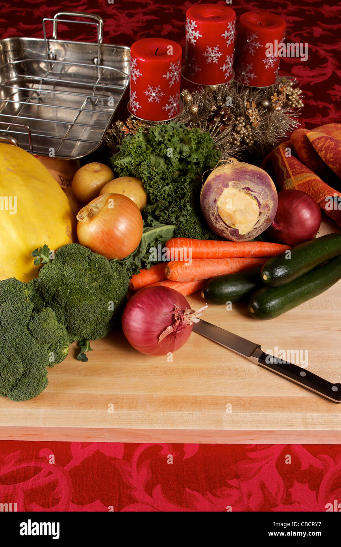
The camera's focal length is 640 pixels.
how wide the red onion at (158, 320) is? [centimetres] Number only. 8.1
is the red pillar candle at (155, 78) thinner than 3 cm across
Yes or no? no
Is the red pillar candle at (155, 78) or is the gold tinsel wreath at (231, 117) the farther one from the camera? gold tinsel wreath
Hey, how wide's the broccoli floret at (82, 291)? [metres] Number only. 0.112
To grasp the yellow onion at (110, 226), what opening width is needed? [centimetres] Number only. 8.6
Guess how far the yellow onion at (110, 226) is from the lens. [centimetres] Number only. 80.1
